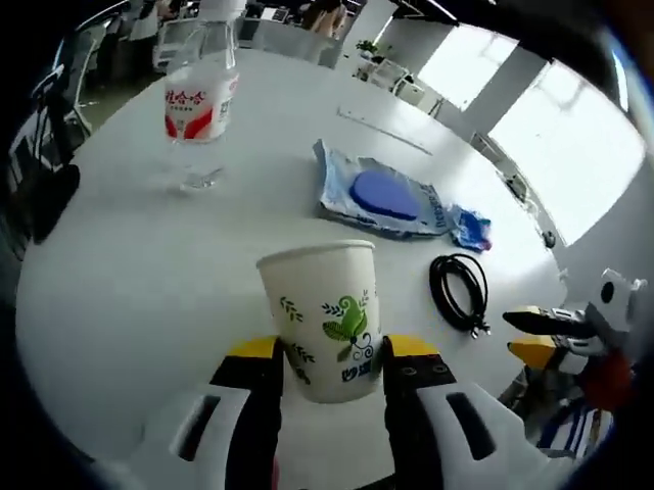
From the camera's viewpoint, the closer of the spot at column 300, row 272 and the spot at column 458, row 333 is the spot at column 300, row 272.
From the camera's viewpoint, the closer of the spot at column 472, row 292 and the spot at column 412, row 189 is the spot at column 472, row 292.
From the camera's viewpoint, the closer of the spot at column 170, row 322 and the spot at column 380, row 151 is the spot at column 170, row 322.
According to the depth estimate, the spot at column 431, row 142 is 23.0 inches from the camera.
